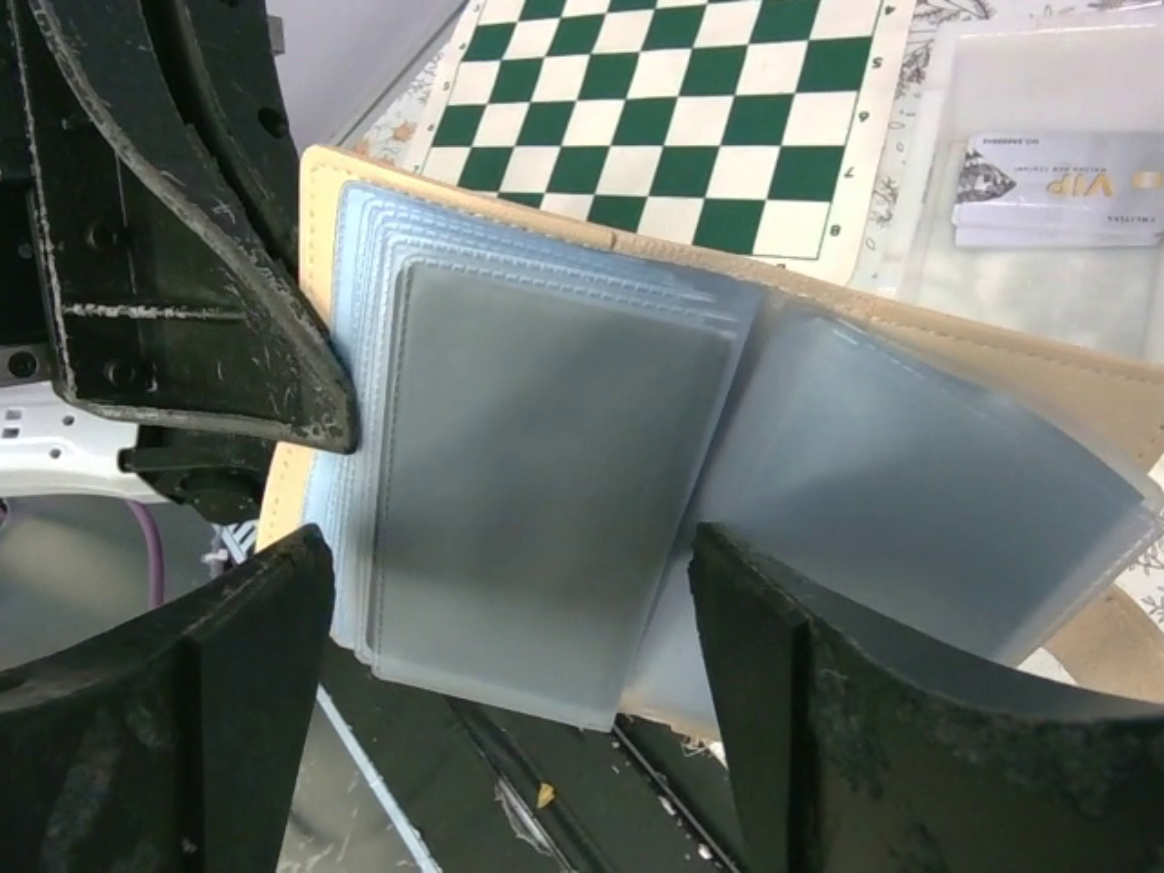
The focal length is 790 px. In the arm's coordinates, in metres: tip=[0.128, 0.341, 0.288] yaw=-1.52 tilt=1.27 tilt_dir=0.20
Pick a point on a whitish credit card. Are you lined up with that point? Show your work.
Whitish credit card: pixel (1061, 182)
Spot straight below the gripper: (510, 542)
Error right in the picture ≈ 0.170 m
Error up in the picture ≈ 0.222 m
Picture right, in the arm's axes = (cos(yaw), sin(yaw)) = (cos(-1.52), sin(-1.52)) = (0.051, -0.999)
Picture up, in the arm's axes = (-sin(yaw), cos(yaw)) = (0.999, 0.051)
Move = error right × picture right + error up × picture up = 0.170 × (0.051, -0.999) + 0.222 × (0.999, 0.051) = (0.230, -0.159) m
Target = tip + move = (0.128, 0.341) + (0.230, -0.159) = (0.358, 0.182) m
Length of the move = √(0.230² + (-0.159)²) = 0.280 m
Lined up (within 0.02 m)? 0.280 ≥ 0.02, so no
